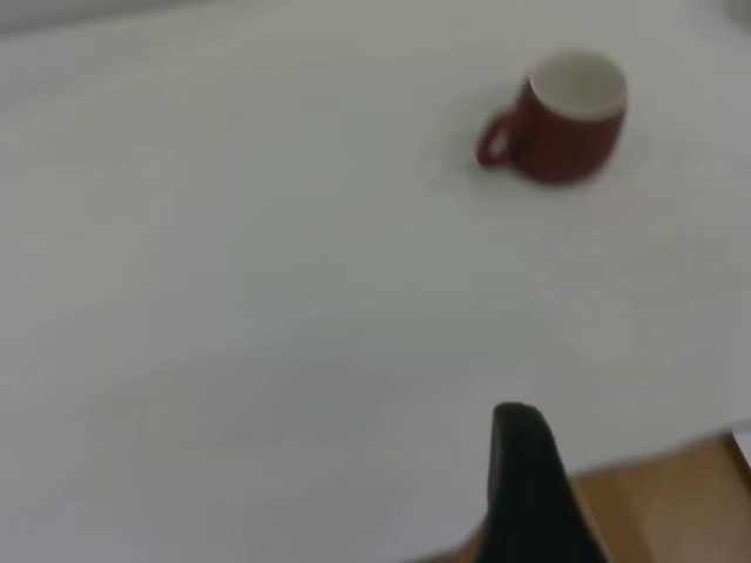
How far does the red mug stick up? about 3.5 inches
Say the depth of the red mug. about 21.4 inches
